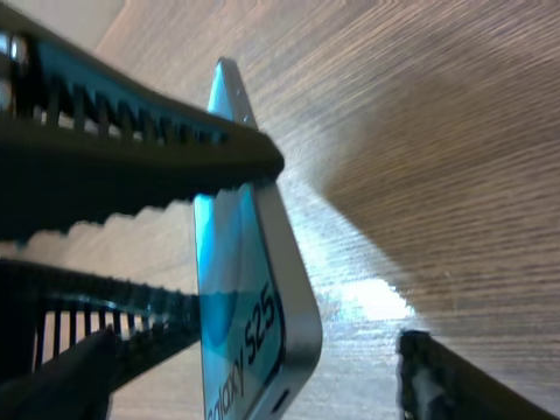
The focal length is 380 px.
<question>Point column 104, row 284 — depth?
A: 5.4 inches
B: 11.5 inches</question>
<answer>A</answer>
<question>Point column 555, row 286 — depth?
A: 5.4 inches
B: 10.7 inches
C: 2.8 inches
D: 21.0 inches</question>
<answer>A</answer>
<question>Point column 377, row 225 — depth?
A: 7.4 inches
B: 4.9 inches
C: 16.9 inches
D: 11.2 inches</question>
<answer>A</answer>
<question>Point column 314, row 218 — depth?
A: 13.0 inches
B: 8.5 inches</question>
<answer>B</answer>
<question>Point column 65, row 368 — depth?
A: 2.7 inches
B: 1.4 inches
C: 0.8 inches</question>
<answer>A</answer>
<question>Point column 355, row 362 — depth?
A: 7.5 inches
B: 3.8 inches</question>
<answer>A</answer>
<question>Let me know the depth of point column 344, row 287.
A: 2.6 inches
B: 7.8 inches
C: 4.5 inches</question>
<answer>B</answer>
